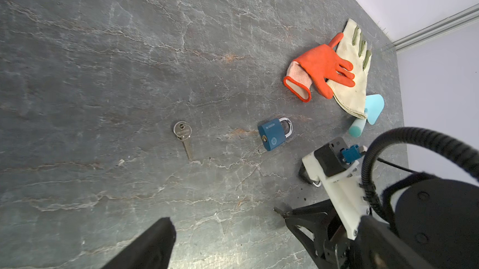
Question: Depth to the blue padlock, please. Give it in cm. A rough figure will do. Just the number.
Answer: 27

Question: Before I do anything, I need to know how wide the blue padlock is. Give it in cm. A rough figure will do. Just the number.
Answer: 4

Question: Can you tell how far the large silver key is from the camera? Give it in cm. A rough figure will do. Just the number.
Answer: 21

